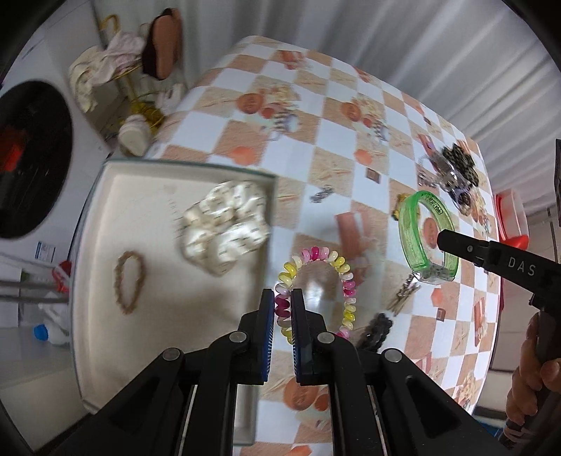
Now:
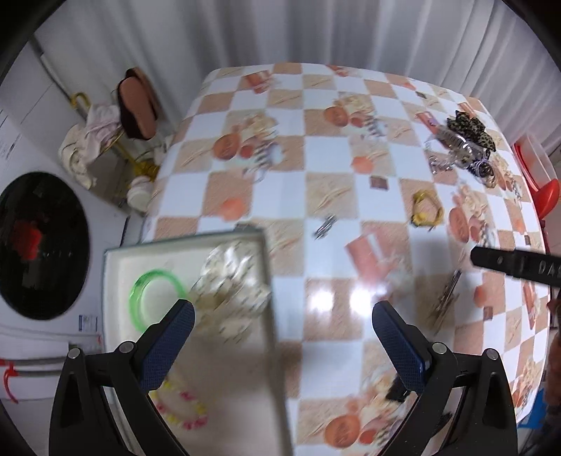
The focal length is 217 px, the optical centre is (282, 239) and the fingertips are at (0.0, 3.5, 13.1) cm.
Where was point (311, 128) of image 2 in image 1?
[327, 113]
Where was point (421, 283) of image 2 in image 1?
[391, 267]
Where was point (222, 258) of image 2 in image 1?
[232, 190]
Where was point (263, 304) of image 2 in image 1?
[263, 241]
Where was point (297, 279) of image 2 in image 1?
[288, 230]
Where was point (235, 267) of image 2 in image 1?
[242, 202]
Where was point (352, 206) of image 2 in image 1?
[347, 186]
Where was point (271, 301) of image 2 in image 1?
[269, 241]
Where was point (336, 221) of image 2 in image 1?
[333, 193]
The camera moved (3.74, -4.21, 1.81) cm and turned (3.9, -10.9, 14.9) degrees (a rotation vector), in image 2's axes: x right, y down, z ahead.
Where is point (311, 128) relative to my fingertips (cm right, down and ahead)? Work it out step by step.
In image 1: (327, 113)
Lens distortion: large, but it has little effect on this depth
Without the rotation = (327, 113) rotated by (-3.9, 10.9, -14.9) degrees = (336, 114)
Parallax in x = 336 - 311 = 25 px
Pixels from centre = 336 - 282 = 54 px
Depth = (focal length × move right - pixels from centre × move ahead) / parallax = (217 × 3.74 - 54 × 1.81) / 25 = (811.58 - 97.74) / 25 = 713.84 / 25 = 28.6 cm
Right of the camera ≈ 4.1 cm
Down from the camera ≈ -16.3 cm
From the fingertips = (right, down, depth) - fingertips = (4.1, -16.3, 28.6) - (0.0, 3.5, 13.1) = (4.1, -19.8, 15.5) cm
Would closing now pinch that exact spot? no
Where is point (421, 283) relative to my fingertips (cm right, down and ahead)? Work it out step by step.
In image 1: (391, 267)
Lens distortion: too large to triangulate
Depth by eye ≈ 21.2 cm
Right of the camera ≈ 16.3 cm
Down from the camera ≈ 5.1 cm
From the fingertips = (right, down, depth) - fingertips = (16.3, 5.1, 21.2) - (0.0, 3.5, 13.1) = (16.3, 1.6, 8.1) cm
Would closing now pinch that exact spot? no
